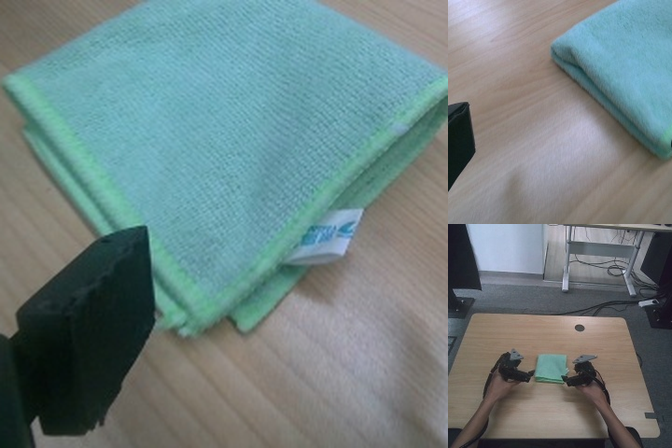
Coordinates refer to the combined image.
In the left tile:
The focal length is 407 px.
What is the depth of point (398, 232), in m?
0.142
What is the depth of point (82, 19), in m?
0.209
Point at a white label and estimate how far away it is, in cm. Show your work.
Position in the image: (331, 234)
Endpoints: (310, 226), (344, 252)
Span in pixels = √((344 − 310)² + (252 − 226)²) = 43 px
Physical span ≈ 1.3 cm
Depth = focal length × physical span / span in pixels = 407 × 1.3 / 43 = 12.3 cm
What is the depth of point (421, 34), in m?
0.192
